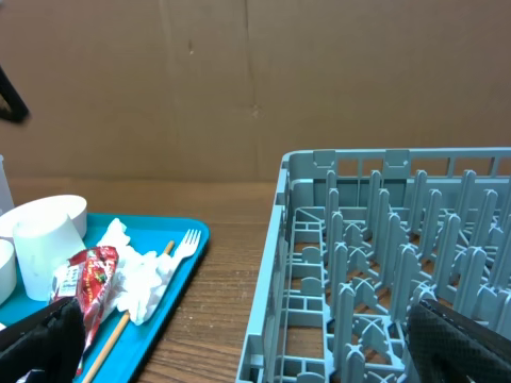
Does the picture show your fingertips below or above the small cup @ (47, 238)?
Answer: Below
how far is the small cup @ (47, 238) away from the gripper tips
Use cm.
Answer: ~34.5 centimeters
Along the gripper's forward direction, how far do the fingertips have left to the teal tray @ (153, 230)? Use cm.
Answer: ~36.1 centimeters
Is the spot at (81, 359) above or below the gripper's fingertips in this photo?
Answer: Below
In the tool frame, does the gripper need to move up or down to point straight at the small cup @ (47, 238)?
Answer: Down
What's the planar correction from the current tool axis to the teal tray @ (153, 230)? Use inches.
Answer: Left 5.4 inches and down 7.5 inches
